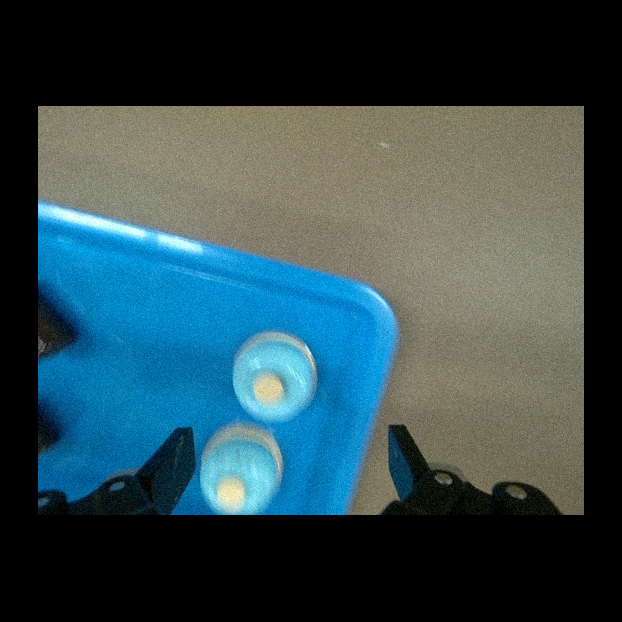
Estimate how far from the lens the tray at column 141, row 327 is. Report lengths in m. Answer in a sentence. The tray at column 141, row 327 has a depth from the camera of 0.27 m.
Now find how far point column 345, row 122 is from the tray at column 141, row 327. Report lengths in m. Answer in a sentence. The real-world distance between the tray at column 141, row 327 and point column 345, row 122 is approximately 0.23 m.
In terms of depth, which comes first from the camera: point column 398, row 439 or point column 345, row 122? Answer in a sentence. Of point column 398, row 439 and point column 345, row 122, the shallower in depth is point column 398, row 439.
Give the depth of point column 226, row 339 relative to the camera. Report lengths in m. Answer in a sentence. The camera's distance to point column 226, row 339 comes out to 0.26 m.
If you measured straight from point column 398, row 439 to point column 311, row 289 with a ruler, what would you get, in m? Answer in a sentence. Measured in 3D, the distance from point column 398, row 439 to point column 311, row 289 is 0.12 m.
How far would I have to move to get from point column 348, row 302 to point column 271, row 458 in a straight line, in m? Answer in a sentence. Taking depth into account, point column 348, row 302 and point column 271, row 458 are 0.13 m apart.
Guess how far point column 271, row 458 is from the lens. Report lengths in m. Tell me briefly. Point column 271, row 458 is at a depth of 0.25 m.
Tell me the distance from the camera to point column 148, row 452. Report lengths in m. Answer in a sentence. The distance from the camera to point column 148, row 452 is 0.28 m.
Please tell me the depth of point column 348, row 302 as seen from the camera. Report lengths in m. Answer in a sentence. In camera coordinates, point column 348, row 302 has a depth of 0.23 m.
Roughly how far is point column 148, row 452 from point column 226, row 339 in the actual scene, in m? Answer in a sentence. Taking depth into account, point column 148, row 452 and point column 226, row 339 are 0.12 m apart.
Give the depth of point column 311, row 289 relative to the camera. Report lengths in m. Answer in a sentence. From the lens, point column 311, row 289 is about 0.22 m away.
